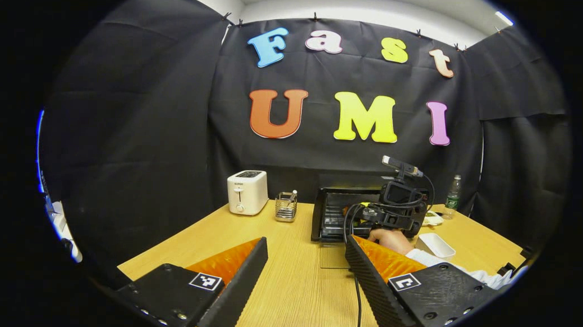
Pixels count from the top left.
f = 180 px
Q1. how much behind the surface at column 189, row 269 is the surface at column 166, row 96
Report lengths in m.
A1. Roughly 0.543 m.

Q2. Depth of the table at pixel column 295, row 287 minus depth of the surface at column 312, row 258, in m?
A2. Roughly -0.109 m.

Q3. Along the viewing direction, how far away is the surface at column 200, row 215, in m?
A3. Roughly 0.865 m.

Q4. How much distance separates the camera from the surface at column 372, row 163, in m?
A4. Roughly 0.830 m.

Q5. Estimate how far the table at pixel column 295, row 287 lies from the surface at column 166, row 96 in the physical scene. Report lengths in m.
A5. Roughly 0.925 m.

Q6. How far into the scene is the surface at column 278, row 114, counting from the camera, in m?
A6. Roughly 0.895 m.

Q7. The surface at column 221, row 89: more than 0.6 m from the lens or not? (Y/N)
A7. Y.

